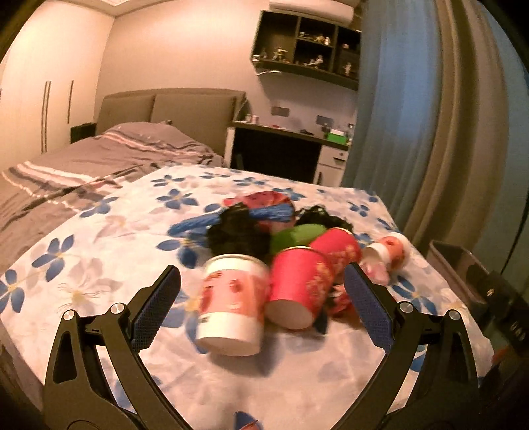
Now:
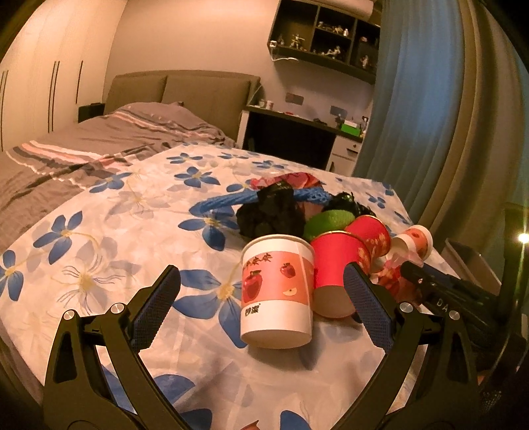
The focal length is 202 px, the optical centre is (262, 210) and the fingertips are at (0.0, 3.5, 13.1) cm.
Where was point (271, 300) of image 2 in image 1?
[219, 312]
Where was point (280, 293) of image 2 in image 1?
[227, 306]
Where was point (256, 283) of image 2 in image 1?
[208, 297]
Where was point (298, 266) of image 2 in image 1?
[246, 282]
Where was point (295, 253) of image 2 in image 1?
[244, 271]
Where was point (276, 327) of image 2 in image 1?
[220, 335]
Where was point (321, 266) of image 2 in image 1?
[277, 281]
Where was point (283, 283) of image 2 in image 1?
[230, 297]
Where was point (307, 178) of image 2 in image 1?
[274, 196]
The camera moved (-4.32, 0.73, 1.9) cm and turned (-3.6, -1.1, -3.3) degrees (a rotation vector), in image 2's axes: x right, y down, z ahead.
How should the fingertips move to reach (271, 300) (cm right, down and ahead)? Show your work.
In image 1: (219, 312)
Lens distortion: too large to triangulate
Depth by eye ≈ 13.2 cm
Right of the camera ≈ 0.7 cm
Down from the camera ≈ 6.3 cm
From the fingertips = (right, down, depth) − fingertips = (0.7, 6.3, 13.2) − (0.0, 3.5, 13.1) = (0.7, 2.8, 0.1) cm
Between the fingers? no
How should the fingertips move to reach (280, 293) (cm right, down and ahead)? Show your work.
In image 1: (227, 306)
Lens distortion: too large to triangulate
Depth by eye ≈ 13.6 cm
Right of the camera ≈ 1.3 cm
Down from the camera ≈ 6.0 cm
From the fingertips = (right, down, depth) − fingertips = (1.3, 6.0, 13.6) − (0.0, 3.5, 13.1) = (1.3, 2.5, 0.5) cm
Between the fingers? no
